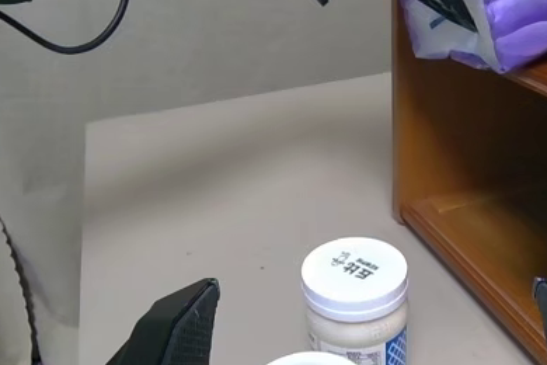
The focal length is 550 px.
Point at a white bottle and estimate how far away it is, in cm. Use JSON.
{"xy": [352, 277], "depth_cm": 25.3}
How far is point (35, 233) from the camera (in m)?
1.00
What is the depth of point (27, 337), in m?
1.10
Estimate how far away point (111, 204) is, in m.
0.51
